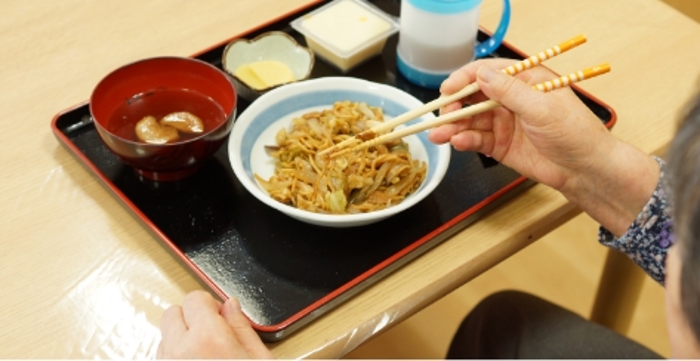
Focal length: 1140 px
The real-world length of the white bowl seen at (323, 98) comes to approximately 174 mm.
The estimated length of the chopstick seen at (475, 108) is 215 mm.
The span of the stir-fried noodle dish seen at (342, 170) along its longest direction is 122 mm.
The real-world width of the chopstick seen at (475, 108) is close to 7 mm.
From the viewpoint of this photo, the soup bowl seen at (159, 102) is 910 mm away.
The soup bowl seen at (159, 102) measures 114 mm across.
